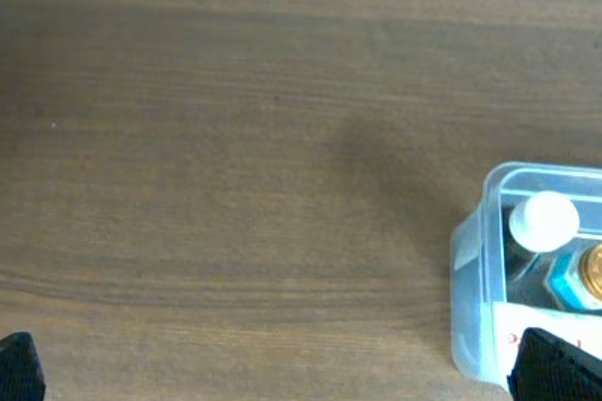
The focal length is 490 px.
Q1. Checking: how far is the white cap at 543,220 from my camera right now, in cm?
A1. 26.4 centimeters.

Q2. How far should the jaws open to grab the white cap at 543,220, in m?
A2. 0.034 meters.

